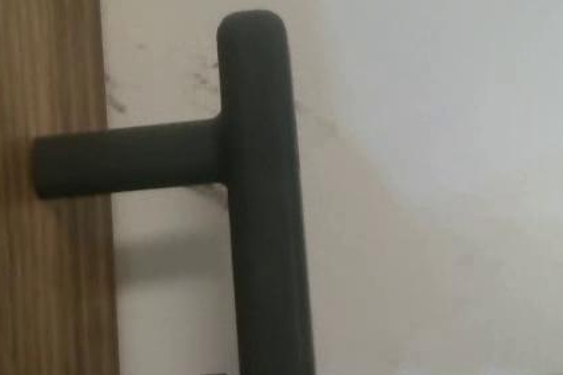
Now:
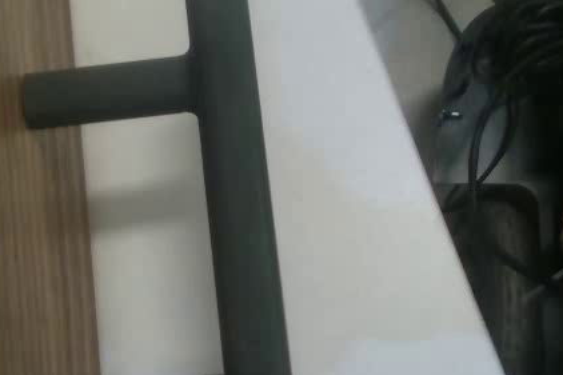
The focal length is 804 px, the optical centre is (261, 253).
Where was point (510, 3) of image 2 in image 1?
out of view
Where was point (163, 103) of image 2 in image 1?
moved
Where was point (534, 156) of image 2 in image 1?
out of view
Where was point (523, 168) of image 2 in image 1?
out of view
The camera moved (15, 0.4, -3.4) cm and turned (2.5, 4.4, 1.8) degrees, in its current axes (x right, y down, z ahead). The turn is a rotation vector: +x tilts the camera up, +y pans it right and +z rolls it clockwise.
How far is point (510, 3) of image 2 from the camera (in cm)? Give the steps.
In image 1: out of view, so can't triangulate
Depth by eye ≈ 64.9 cm
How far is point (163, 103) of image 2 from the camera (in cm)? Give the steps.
In image 1: it moved, so can't triangulate
Depth by eye ≈ 18.5 cm
